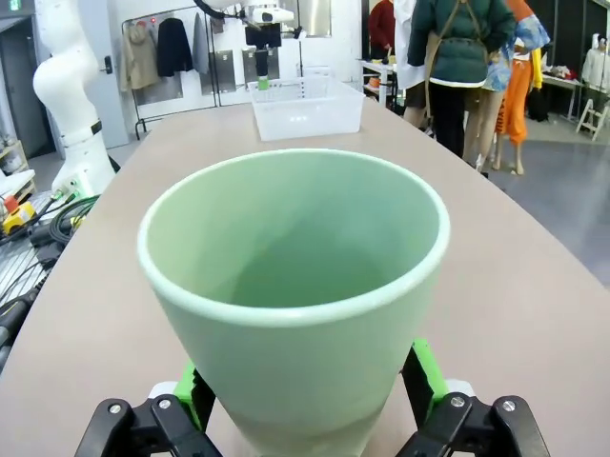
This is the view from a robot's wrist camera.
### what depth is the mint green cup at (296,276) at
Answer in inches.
5.5 inches

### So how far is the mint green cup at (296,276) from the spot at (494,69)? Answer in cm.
214.4 centimetres

